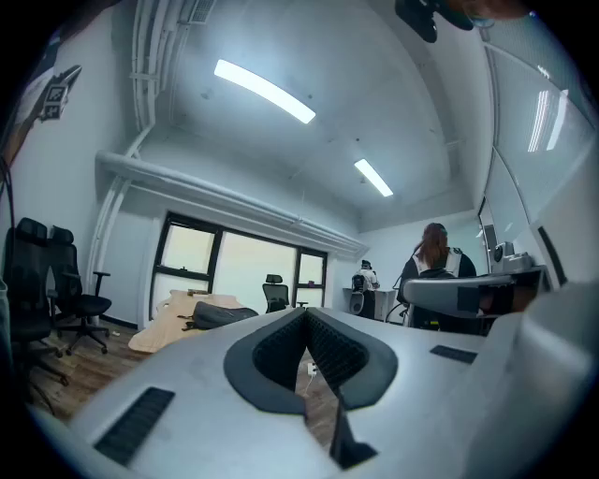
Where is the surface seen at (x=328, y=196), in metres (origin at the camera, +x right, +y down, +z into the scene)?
(0.642, -1.050, 3.350)

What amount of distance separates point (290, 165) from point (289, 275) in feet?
7.26

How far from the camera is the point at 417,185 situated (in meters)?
2.65

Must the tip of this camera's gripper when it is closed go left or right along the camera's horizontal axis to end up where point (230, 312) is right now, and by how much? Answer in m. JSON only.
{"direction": "left", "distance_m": 0.502}

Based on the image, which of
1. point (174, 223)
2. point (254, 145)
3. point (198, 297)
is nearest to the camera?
point (198, 297)

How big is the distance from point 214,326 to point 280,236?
1993mm

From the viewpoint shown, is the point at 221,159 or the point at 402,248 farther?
the point at 402,248

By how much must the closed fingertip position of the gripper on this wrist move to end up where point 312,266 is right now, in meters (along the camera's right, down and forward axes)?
(0.232, 0.558, 3.123)

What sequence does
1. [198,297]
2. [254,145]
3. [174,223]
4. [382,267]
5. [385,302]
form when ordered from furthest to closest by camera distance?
1. [382,267]
2. [385,302]
3. [254,145]
4. [174,223]
5. [198,297]

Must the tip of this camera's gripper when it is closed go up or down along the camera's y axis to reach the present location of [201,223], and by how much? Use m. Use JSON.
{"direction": "up", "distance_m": 0.319}

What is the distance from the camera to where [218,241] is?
209.1 cm

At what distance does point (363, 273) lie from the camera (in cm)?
262.8

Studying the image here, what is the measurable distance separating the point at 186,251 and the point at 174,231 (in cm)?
36.0

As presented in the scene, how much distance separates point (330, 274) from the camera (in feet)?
10.85

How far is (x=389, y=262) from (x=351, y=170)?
2341mm

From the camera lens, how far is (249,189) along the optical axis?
2145mm

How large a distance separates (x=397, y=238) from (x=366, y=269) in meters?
1.34

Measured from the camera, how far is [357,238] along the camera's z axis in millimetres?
3886

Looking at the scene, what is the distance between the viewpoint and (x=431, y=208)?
2625 millimetres

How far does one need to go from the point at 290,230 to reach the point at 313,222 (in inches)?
20.36

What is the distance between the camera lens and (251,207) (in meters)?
1.88

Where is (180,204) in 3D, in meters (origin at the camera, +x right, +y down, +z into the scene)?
(-1.706, -0.498, 1.602)

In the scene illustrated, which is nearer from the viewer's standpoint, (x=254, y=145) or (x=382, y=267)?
(x=254, y=145)

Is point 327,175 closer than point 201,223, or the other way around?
point 201,223

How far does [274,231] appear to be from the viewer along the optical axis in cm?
246.9

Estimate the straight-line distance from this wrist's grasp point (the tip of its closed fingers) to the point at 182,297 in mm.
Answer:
1516

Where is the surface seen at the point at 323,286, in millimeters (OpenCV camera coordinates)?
(522, 1138, 3311)
